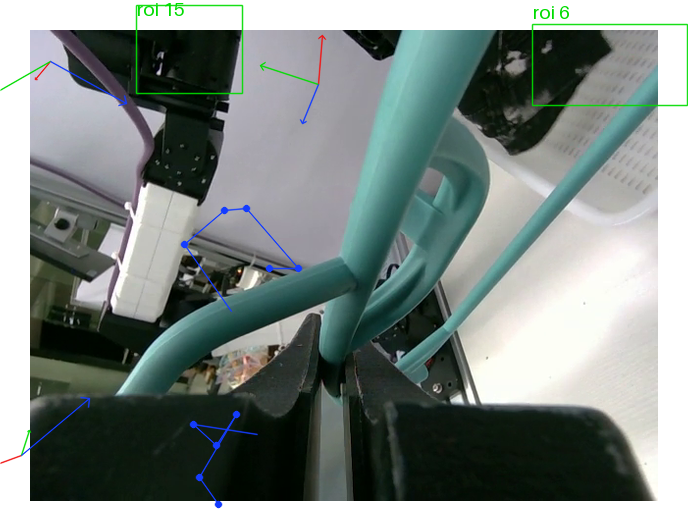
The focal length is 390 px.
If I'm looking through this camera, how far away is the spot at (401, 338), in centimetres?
54.4 cm
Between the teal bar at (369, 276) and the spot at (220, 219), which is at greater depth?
The spot at (220, 219)
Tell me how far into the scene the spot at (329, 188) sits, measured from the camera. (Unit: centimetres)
75.4 cm
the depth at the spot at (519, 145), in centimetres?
41.6 cm
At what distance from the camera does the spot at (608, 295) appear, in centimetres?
38.9 cm
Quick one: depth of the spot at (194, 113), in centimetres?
32.4 cm
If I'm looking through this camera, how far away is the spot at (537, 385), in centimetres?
42.5 cm
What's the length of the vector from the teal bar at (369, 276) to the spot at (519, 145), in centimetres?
40.2 cm
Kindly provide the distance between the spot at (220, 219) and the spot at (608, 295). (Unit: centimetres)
67.3 cm
